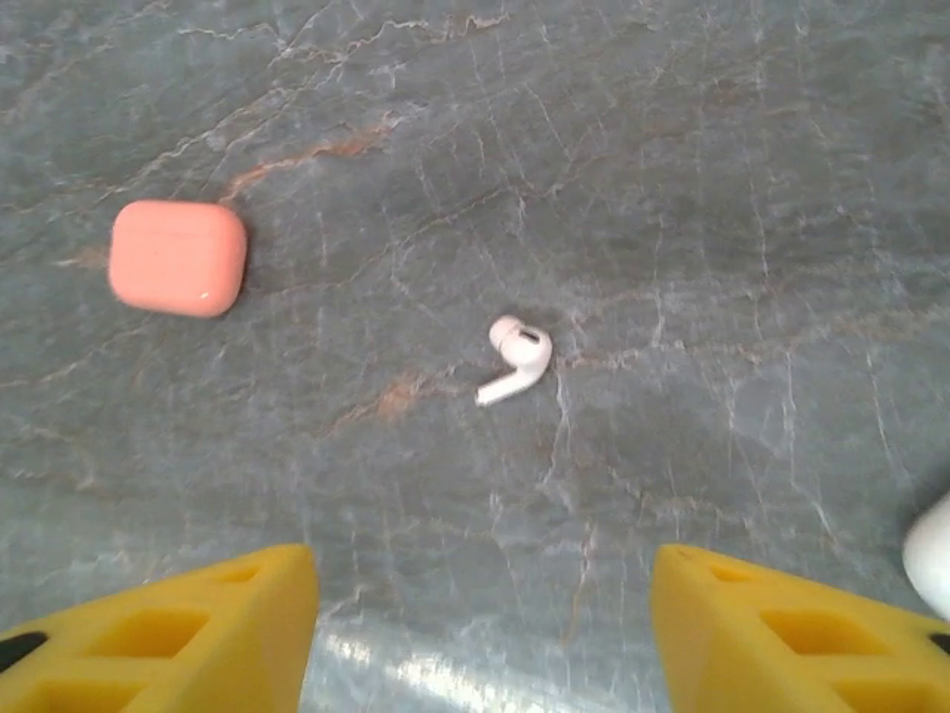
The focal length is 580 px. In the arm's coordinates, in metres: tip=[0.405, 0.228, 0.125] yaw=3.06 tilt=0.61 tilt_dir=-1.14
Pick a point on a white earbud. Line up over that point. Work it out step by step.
White earbud: at (523, 345)
Where the gripper would land: (586, 479)
Gap right in the picture ≈ -0.018 m
Gap up in the picture ≈ 0.044 m
Picture right, in the arm's axes = (cos(yaw), sin(yaw)) = (cos(3.06), sin(3.06)) = (-0.997, 0.082)
Picture up, in the arm's axes = (-sin(yaw), cos(yaw)) = (-0.082, -0.997)
Move = gap right × picture right + gap up × picture up = -0.018 × (-0.997, 0.082) + 0.044 × (-0.082, -0.997) = (0.014, -0.045) m
Goal = tip + move = (0.405, 0.228) + (0.014, -0.045) = (0.419, 0.183) m
Distance to move = √(0.014² + (-0.045)²) = 0.047 m
Lined up to begin with (within 0.02 m)? 0.047 ≥ 0.02, so no
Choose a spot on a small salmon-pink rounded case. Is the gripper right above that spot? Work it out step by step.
Small salmon-pink rounded case: at (175, 256)
Where the gripper would land: (586, 479)
Gap right in the picture ≈ -0.153 m
Gap up in the picture ≈ 0.082 m
Picture right, in the arm's axes = (cos(yaw), sin(yaw)) = (cos(3.06), sin(3.06)) = (-0.997, 0.082)
Picture up, in the arm's axes = (-sin(yaw), cos(yaw)) = (-0.082, -0.997)
Move = gap right × picture right + gap up × picture up = -0.153 × (-0.997, 0.082) + 0.082 × (-0.082, -0.997) = (0.146, -0.094) m
Goal = tip + move = (0.405, 0.228) + (0.146, -0.094) = (0.551, 0.134) m
Distance to move = √(0.146² + (-0.094)²) = 0.174 m
Lined up (within 0.02 m)? 0.174 ≥ 0.02, so no
